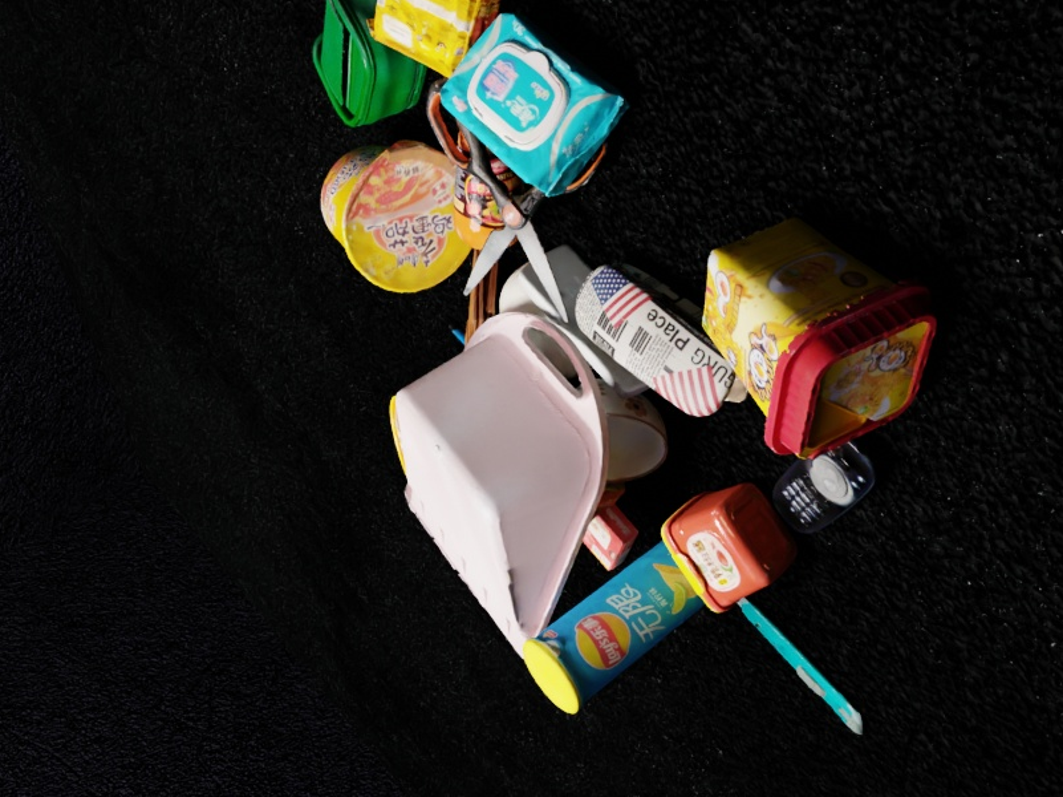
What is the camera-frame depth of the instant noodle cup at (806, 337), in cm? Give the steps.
Edge pixels: (774, 225), (876, 427)
Real size across the line of sight ~ 14.6 cm
Size in the image = sqrt((876 - 774)**2 + (427 - 225)**2) = 226 px
Focal length ~ 1220 px
Depth = focal length * real size / size in the image = 1220 * 14.6 / 226 = 78.8 cm
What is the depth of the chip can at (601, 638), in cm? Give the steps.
Edge pixels: (538, 686), (684, 574)
Real size across the line of sight ~ 16.1 cm
Size in the image = sqrt((684 - 538)**2 + (686 - 574)**2) = 184 px
Depth = focal length * real size / size in the image = 1220 * 16.1 / 184 = 106.8 cm
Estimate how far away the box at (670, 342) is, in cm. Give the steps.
Edge pixels: (584, 280), (741, 400)
Real size across the line of sight ~ 15.6 cm
Size in the image = sqrt((741 - 584)**2 + (400 - 280)**2) = 198 px
Depth = focal length * real size / size in the image = 1220 * 15.6 / 198 = 96.1 cm
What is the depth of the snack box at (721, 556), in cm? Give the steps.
Edge pixels: (700, 494), (761, 590)
Real size across the line of sight ~ 9.5 cm
Size in the image = sqrt((761 - 700)**2 + (590 - 494)**2) = 114 px
Depth = focal length * real size / size in the image = 1220 * 9.5 / 114 = 101.7 cm
